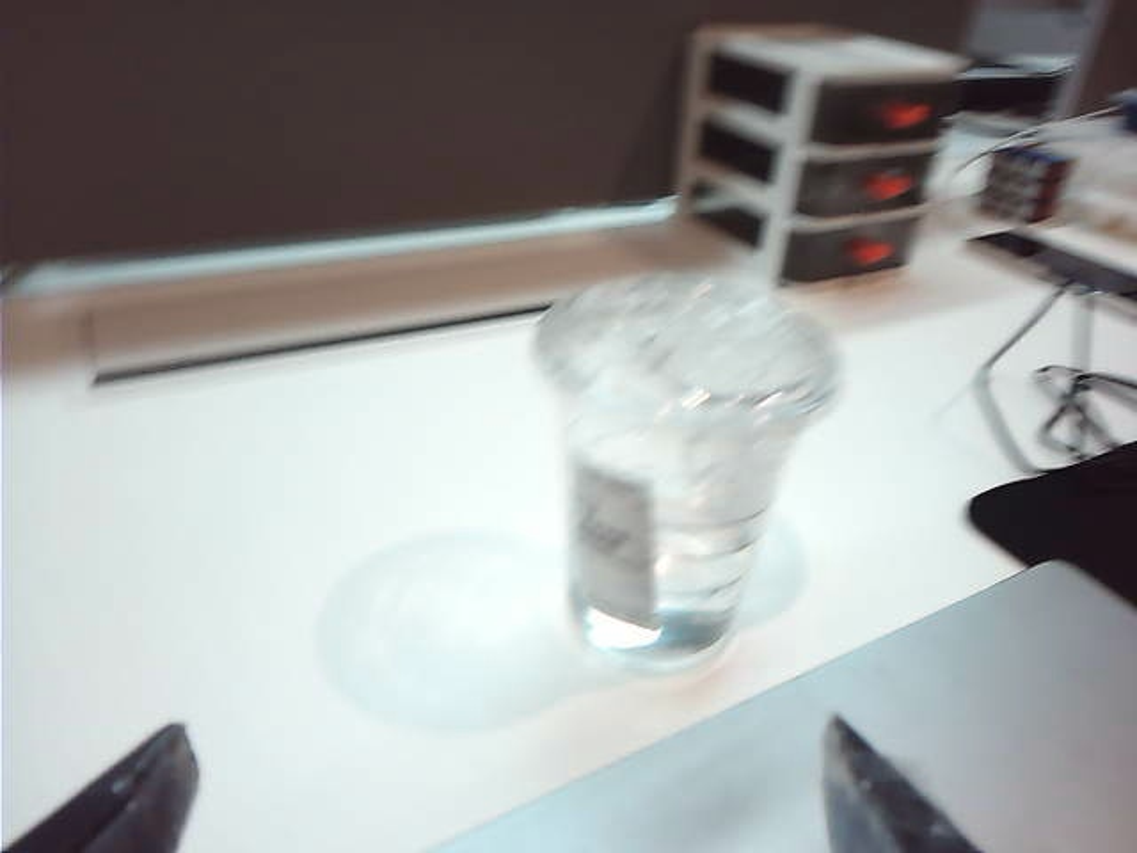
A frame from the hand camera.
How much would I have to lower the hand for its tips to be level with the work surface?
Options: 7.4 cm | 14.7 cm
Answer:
14.7 cm
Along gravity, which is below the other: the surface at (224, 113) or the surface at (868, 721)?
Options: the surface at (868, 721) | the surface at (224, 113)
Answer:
the surface at (868, 721)
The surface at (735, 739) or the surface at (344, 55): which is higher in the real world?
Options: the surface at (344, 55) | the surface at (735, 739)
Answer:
the surface at (344, 55)
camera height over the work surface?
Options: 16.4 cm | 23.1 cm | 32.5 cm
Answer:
23.1 cm
